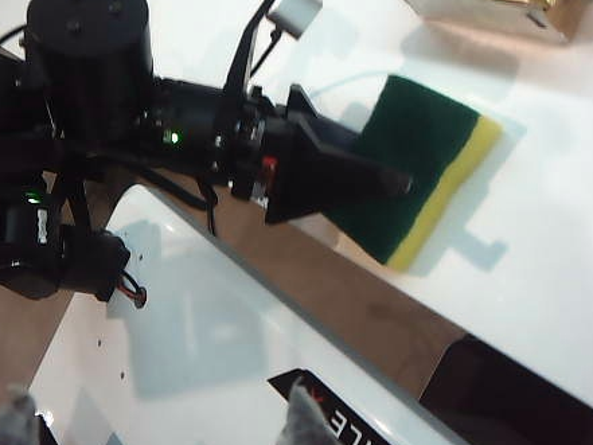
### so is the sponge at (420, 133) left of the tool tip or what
no

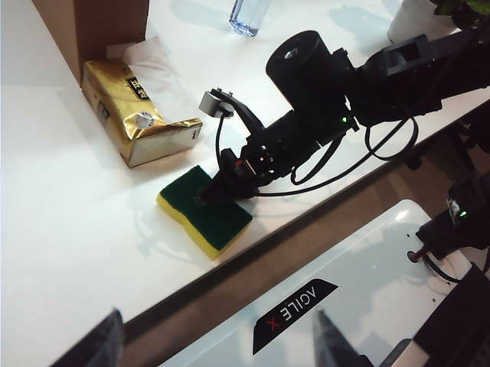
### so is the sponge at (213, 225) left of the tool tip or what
yes

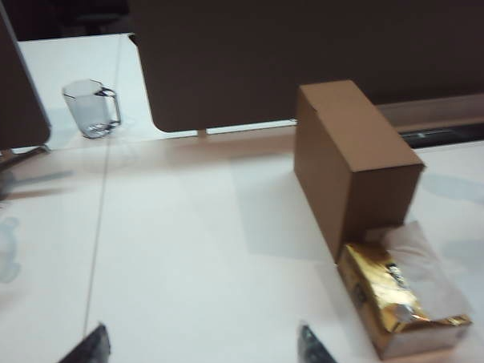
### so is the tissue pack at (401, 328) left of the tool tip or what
no

